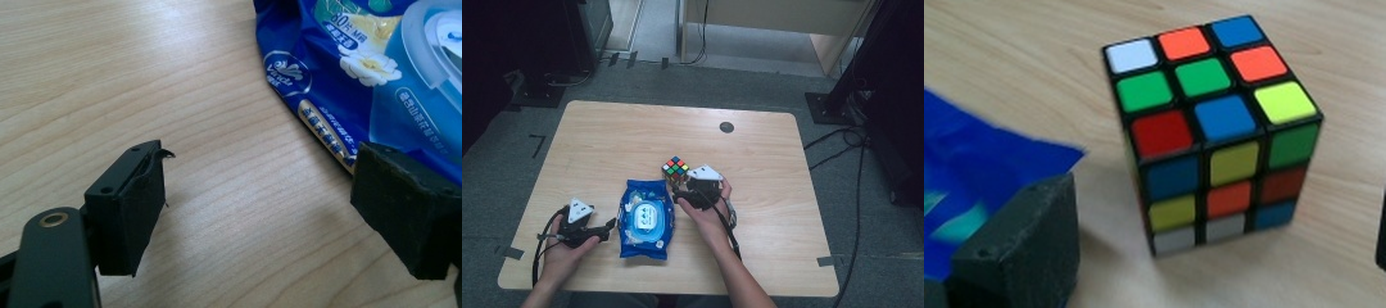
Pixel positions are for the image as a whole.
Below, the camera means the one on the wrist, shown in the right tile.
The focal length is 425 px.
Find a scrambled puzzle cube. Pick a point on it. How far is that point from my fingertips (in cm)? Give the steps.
Where the fingertips would meet: pixel (1227, 198), depth ≈ 11.2 cm
Scrambled puzzle cube: pixel (1217, 131), depth ≈ 11.8 cm
Forward = object depth - fingertip depth = 11.8 - 11.2 = 0.6 cm
Right of the fingertips ≈ -0.2 cm
Down from the fingertips ≈ -1.8 cm
Straight-line distance = √(forward² + right² + down²) = √(0.6² + (-0.2)² + (-1.8)²) = 1.9 cm
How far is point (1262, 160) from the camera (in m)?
0.128
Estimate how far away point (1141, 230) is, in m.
0.165
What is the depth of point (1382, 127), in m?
0.193
